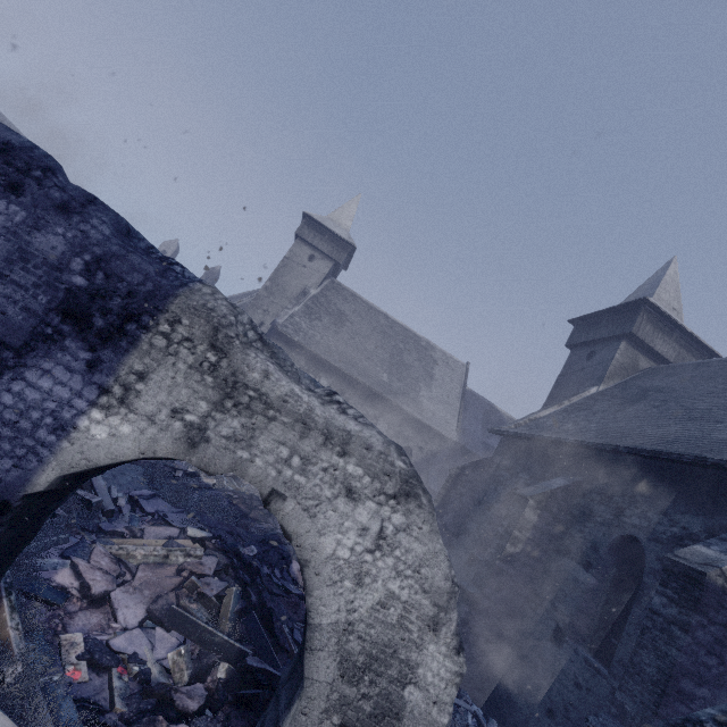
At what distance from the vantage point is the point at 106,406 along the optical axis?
3.26 metres

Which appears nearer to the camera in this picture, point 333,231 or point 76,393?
point 76,393

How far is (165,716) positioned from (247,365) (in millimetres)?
4199

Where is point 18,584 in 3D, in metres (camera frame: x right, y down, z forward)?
(-4.19, 2.69, 4.42)

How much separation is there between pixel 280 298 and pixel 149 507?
18023 mm

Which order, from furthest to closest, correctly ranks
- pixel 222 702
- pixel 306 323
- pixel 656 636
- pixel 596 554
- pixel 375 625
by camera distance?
pixel 306 323, pixel 596 554, pixel 656 636, pixel 222 702, pixel 375 625

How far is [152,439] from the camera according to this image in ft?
10.6

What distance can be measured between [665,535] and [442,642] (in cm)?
706

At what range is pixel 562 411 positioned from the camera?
47.4 ft

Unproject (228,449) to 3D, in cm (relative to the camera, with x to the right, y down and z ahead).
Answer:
(-122, 78, 329)

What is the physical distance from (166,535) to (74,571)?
1.87 m

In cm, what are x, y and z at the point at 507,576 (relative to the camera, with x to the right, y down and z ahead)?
(372, 551, 940)

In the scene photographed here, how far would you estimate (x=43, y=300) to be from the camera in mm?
3314

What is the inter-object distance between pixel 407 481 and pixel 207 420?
1.94 meters

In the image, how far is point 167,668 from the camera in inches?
188

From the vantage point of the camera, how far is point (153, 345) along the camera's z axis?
11.1ft

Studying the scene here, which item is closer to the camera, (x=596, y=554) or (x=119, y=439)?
(x=119, y=439)

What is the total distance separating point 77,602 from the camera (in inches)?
197

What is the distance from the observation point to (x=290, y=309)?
22766 mm

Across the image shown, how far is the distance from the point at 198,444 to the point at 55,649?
3.50 meters

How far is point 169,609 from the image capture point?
5.43m

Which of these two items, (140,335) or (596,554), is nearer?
(140,335)

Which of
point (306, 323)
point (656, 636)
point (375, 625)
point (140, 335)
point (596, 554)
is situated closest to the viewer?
point (375, 625)
